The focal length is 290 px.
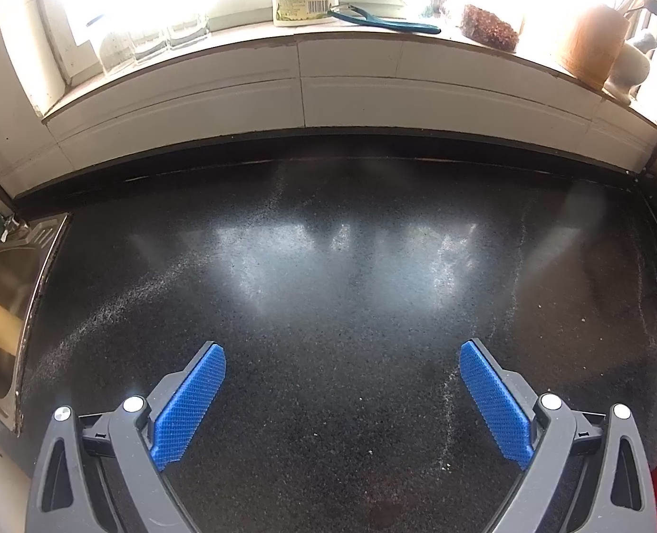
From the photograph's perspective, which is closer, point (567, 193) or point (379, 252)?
point (379, 252)

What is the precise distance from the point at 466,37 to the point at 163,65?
37.0cm

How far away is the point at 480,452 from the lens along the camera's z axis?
7.63 inches

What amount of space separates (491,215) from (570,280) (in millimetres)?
136

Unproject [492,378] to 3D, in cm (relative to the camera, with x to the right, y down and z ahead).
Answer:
(5.4, 3.8, 8.2)

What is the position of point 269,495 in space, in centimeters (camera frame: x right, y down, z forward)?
(-5.1, 19.3, 18.7)

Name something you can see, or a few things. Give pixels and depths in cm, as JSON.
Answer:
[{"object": "dark speckled worktop", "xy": [338, 261], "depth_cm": 29.6}]

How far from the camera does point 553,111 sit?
28.1 cm

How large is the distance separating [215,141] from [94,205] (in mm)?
252

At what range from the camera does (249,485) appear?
191 millimetres

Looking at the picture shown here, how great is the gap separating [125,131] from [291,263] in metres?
0.33

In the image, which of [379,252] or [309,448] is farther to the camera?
[379,252]

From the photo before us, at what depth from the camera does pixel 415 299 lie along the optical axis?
10.71 inches

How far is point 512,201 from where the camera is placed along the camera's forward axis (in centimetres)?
33.1

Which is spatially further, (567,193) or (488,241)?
(567,193)

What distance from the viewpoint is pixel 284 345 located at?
0.838ft

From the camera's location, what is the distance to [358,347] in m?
0.25

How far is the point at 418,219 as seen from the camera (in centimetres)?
31.9
